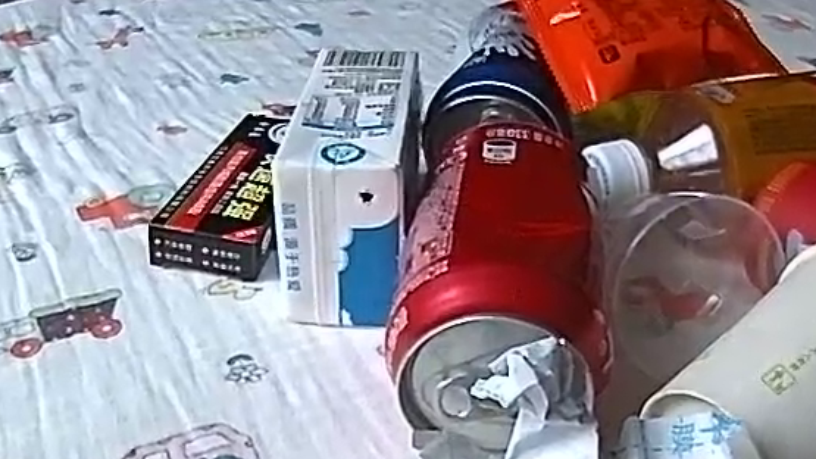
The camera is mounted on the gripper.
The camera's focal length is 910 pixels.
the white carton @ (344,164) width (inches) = 2
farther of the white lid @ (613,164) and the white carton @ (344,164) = white lid
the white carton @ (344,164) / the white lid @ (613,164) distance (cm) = 12
